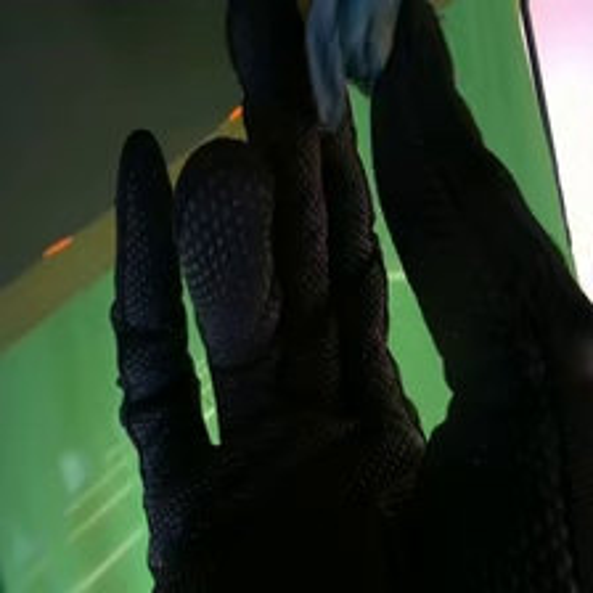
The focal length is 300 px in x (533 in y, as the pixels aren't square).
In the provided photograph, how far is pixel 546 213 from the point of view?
0.80m

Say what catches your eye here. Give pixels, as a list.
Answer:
- dark mat (93, 120)
- blue flower (356, 41)
- pale sheet (573, 107)

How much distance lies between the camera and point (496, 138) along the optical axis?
772 millimetres
